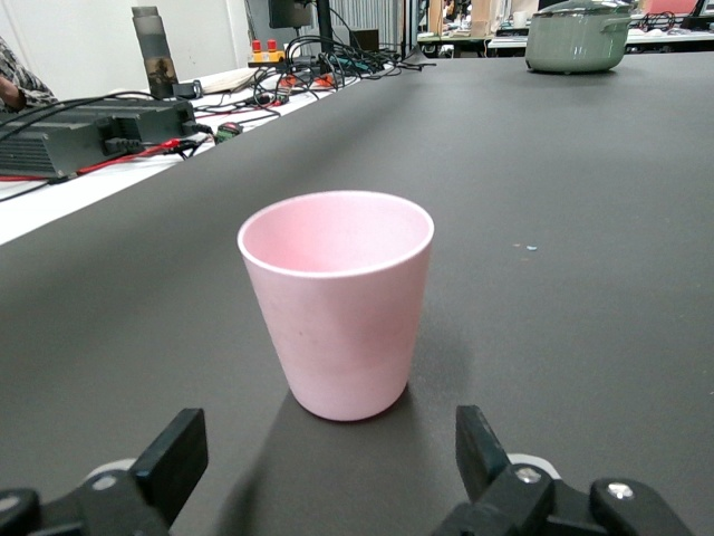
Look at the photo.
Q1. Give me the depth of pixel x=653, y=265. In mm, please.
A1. 285 millimeters

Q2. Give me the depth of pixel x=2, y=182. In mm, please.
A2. 556 millimeters

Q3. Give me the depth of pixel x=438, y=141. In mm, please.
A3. 593 millimeters

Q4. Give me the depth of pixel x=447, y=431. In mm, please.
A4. 180 millimeters

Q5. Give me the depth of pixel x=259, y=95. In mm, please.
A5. 1035 millimeters

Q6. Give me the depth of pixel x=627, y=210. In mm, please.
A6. 364 millimeters

